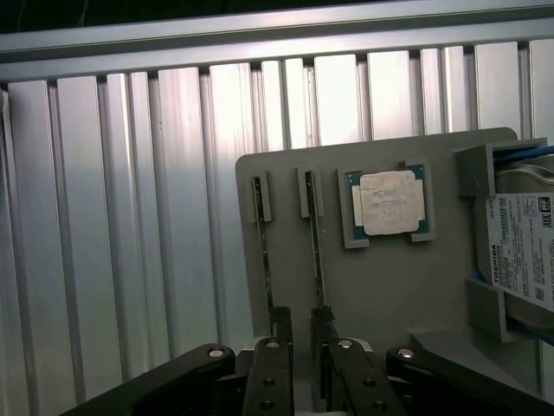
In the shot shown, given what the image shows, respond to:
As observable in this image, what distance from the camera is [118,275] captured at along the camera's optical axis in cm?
26.5

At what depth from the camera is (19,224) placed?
26.7cm

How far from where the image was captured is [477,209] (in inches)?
9.24

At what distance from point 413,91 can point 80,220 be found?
274 millimetres

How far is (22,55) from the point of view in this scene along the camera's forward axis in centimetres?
26.2

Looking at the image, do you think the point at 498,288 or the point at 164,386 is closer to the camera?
the point at 164,386

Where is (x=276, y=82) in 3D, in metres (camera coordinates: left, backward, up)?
(0.000, -0.257, 0.098)

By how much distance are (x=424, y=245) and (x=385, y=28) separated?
0.165 m

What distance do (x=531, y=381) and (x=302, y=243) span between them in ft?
0.673

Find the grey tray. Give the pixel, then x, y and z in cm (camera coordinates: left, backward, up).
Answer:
(389,287), at (-8.4, -25.0, -5.5)

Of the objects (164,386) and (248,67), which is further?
(248,67)

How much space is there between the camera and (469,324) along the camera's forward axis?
9.85 inches

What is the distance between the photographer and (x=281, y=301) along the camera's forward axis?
0.831 feet

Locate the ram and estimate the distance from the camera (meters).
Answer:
[318,235], 0.224 meters

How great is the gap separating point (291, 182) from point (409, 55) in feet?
0.435

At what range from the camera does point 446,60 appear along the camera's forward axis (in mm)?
252

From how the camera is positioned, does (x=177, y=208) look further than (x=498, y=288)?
Yes

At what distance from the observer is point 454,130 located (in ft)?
0.828

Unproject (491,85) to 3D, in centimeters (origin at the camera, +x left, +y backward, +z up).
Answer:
(-16.0, -25.1, 9.5)
